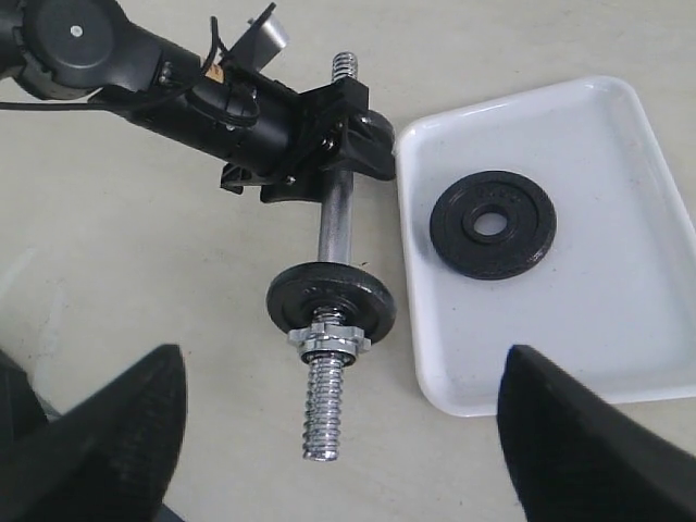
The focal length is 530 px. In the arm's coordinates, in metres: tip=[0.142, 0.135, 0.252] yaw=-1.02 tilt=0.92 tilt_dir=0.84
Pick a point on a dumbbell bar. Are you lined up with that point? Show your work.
Dumbbell bar: pixel (336, 224)
Spot straight below the gripper: (483, 488)
Gap right in the picture ~ -0.062 m
Gap up in the picture ~ 0.144 m
Picture right, in the arm's axes = (cos(yaw), sin(yaw)) = (cos(-1.02), sin(-1.02)) = (0.523, -0.852)
Picture up, in the arm's axes = (-sin(yaw), cos(yaw)) = (0.852, 0.523)
Move = gap right * picture right + gap up * picture up = -0.062 * (0.523, -0.852) + 0.144 * (0.852, 0.523) = (0.090, 0.128) m
New position = tip + move = (0.142, 0.135) + (0.090, 0.128) = (0.232, 0.263) m
Length of the move = sqrt(0.090**2 + 0.128**2) = 0.156 m
Lined up (within 0.02 m)? 0.156 >= 0.02, so no
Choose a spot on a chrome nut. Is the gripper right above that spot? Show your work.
Chrome nut: pixel (327, 339)
Spot straight below the gripper: (483, 488)
Gap right in the picture ~ -0.059 m
Gap up in the picture ~ 0.062 m
Picture right, in the arm's axes = (cos(yaw), sin(yaw)) = (cos(-1.02), sin(-1.02)) = (0.523, -0.852)
Picture up, in the arm's axes = (-sin(yaw), cos(yaw)) = (0.852, 0.523)
Move = gap right * picture right + gap up * picture up = -0.059 * (0.523, -0.852) + 0.062 * (0.852, 0.523) = (0.022, 0.083) m
New position = tip + move = (0.142, 0.135) + (0.022, 0.083) = (0.164, 0.218) m
Length of the move = sqrt(0.022**2 + 0.083**2) = 0.086 m
Lined up (within 0.02 m)? 0.086 >= 0.02, so no
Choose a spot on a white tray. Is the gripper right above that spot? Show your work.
White tray: pixel (642, 359)
Spot straight below the gripper: (483, 488)
Gap right in the picture ~ 0.106 m
Gap up in the picture ~ 0.072 m
Picture right, in the arm's axes = (cos(yaw), sin(yaw)) = (cos(-1.02), sin(-1.02)) = (0.523, -0.852)
Picture up, in the arm's axes = (-sin(yaw), cos(yaw)) = (0.852, 0.523)
Move = gap right * picture right + gap up * picture up = 0.106 * (0.523, -0.852) + 0.072 * (0.852, 0.523) = (0.117, -0.053) m
New position = tip + move = (0.142, 0.135) + (0.117, -0.053) = (0.259, 0.082) m
Length of the move = sqrt(0.117**2 + (-0.053)**2) = 0.128 m
Lined up (within 0.02 m)? 0.128 >= 0.02, so no
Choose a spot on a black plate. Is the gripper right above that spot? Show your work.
Black plate: pixel (492, 226)
Spot straight below the gripper: (483, 488)
Gap right in the picture ~ 0.029 m
Gap up in the picture ~ 0.184 m
Picture right, in the arm's axes = (cos(yaw), sin(yaw)) = (cos(-1.02), sin(-1.02)) = (0.523, -0.852)
Picture up, in the arm's axes = (-sin(yaw), cos(yaw)) = (0.852, 0.523)
Move = gap right * picture right + gap up * picture up = 0.029 * (0.523, -0.852) + 0.184 * (0.852, 0.523) = (0.172, 0.072) m
New position = tip + move = (0.142, 0.135) + (0.172, 0.072) = (0.314, 0.207) m
Length of the move = sqrt(0.172**2 + 0.072**2) = 0.186 m
Lined up (within 0.02 m)? 0.186 >= 0.02, so no
